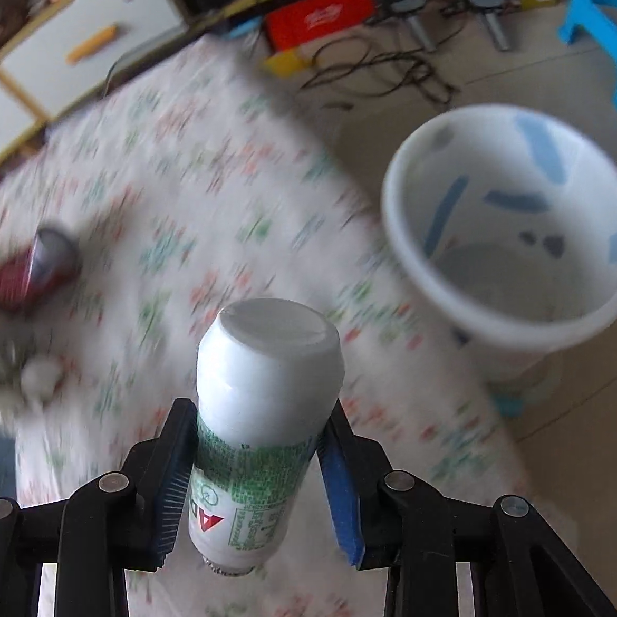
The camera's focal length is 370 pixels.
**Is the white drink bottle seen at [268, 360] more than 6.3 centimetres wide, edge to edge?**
no

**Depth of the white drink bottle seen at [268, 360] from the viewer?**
8.7 centimetres

